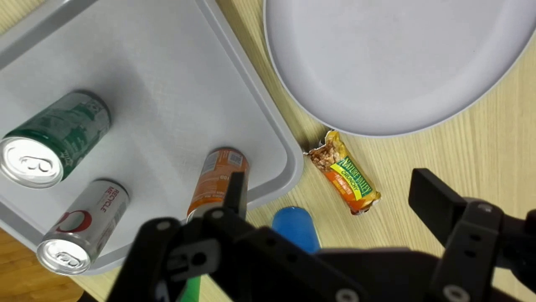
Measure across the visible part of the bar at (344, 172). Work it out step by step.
Physical size ~ 3.8 cm
Opposite edges: (331, 183), (356, 164)
Size in the image = sqrt((356 - 331)**2 + (183 - 164)**2) = 31 px
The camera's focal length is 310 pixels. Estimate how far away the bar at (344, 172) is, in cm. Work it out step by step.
Depth = focal length * physical size / size in the image = 310 * 3.8 / 31 = 38.0 cm
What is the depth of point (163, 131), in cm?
36.3
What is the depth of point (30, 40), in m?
0.30
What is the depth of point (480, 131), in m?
0.37
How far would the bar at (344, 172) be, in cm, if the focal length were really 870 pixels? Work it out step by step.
Depth = focal length * physical size / size in the image = 870 * 3.8 / 31 = 106.6 cm
